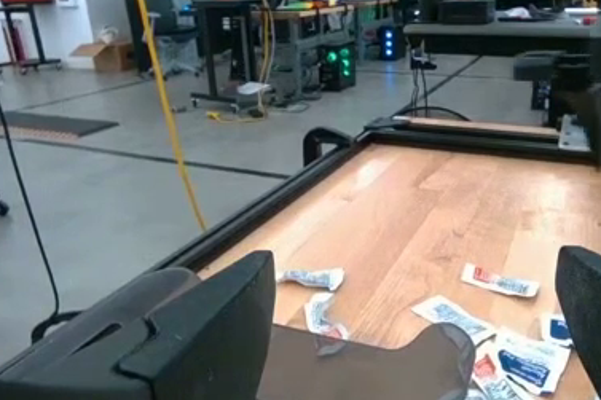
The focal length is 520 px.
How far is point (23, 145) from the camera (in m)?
3.711
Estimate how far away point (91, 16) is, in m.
5.356
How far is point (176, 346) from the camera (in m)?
0.066
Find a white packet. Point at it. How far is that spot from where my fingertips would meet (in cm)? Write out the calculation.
Where the fingertips would meet: pixel (412, 266), depth ≈ 11.0 cm
White packet: pixel (436, 308), depth ≈ 40.1 cm
Forward = object depth − fingertip depth = 40.1 − 11.0 = 29.1 cm
Right of the fingertips ≈ 4.5 cm
Down from the fingertips ≈ 8.4 cm
Distance = √(forward² + right² + down²) = √(29.1² + 4.5² + 8.4²) = 30.6 cm
